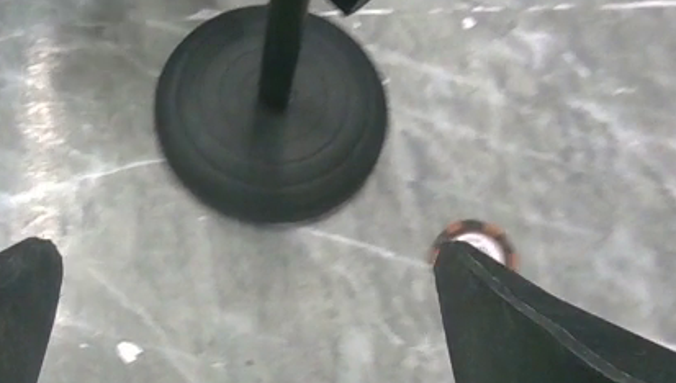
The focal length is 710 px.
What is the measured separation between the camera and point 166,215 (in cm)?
33.0

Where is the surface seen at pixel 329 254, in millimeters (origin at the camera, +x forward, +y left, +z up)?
(334, 5, -29)

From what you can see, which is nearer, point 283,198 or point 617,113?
point 283,198

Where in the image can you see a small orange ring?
(472, 241)

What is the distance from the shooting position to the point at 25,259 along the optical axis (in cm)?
12.6

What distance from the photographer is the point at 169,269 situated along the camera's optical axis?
1.052 feet

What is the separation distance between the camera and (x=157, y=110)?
33.9 centimetres

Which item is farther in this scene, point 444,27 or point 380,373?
point 444,27

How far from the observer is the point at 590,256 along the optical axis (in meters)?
0.352

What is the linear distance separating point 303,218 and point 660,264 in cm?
17.3

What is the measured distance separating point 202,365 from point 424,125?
0.528ft

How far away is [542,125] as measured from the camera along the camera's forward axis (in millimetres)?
375

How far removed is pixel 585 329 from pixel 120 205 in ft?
0.875

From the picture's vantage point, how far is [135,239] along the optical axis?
324 millimetres

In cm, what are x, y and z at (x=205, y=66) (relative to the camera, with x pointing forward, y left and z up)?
(34.8, 6.7, 6.2)

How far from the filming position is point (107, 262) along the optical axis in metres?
0.318

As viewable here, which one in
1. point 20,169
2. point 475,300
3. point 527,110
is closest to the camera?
point 475,300

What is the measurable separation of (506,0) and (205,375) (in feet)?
0.842
